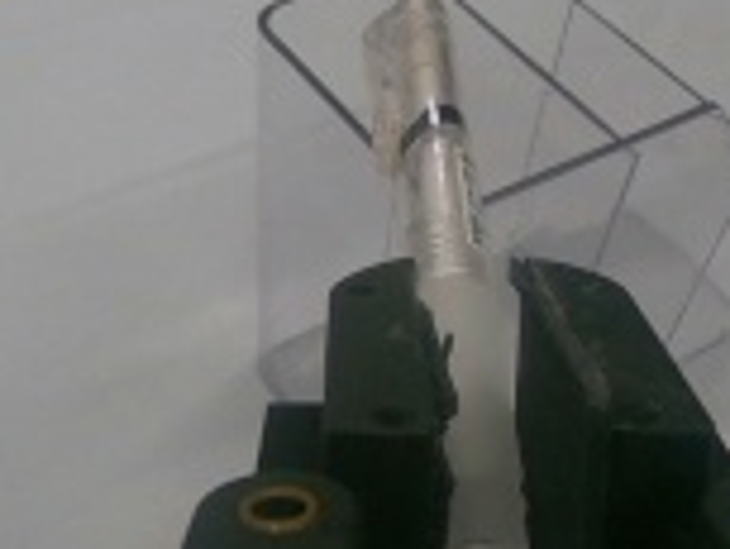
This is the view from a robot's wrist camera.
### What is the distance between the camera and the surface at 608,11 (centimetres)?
24.7cm

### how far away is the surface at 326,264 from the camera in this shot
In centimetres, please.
20.2cm

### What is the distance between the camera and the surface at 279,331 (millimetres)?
241mm

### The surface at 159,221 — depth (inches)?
11.5in

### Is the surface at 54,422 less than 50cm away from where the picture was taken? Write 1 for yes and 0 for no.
1

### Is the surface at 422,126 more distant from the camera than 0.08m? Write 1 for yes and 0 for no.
1

